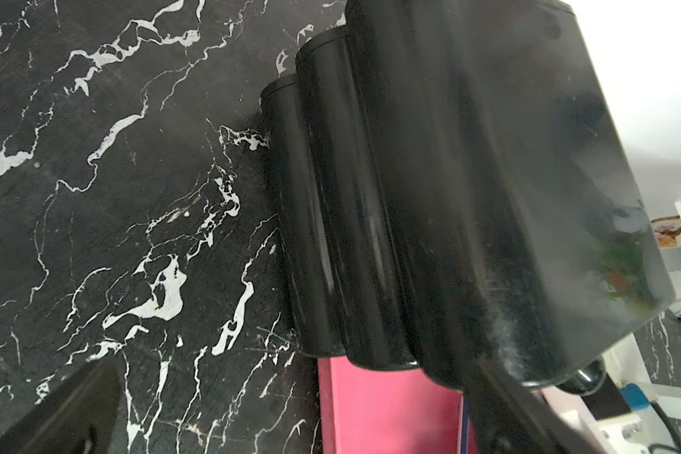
what move, relative to the hand itself, reaches the pink tray located at [391, 421]
A rough figure will do. Write numbers in words. Right eight centimetres, then down twenty-two centimetres, then forward twelve centimetres.
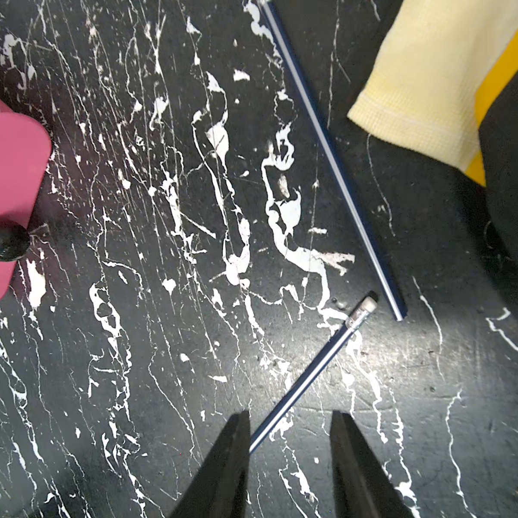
what move, relative to the hand itself, reaches the pink tray located at [20, 152]
A rough figure will do. Write numbers in words. Left twenty centimetres, then up six centimetres, then forward fifteen centimetres.
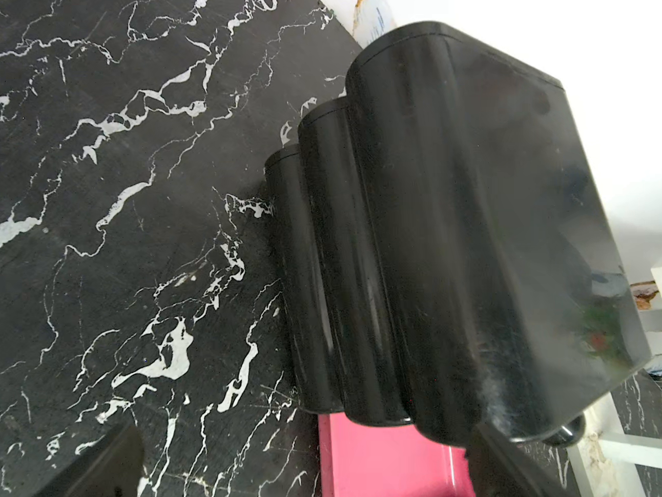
what move, relative to the hand itself, reaches the pink tray located at [397, 487]
A rough figure will do. Write numbers in words. Right eight centimetres, then down twenty-two centimetres, then forward twelve centimetres.
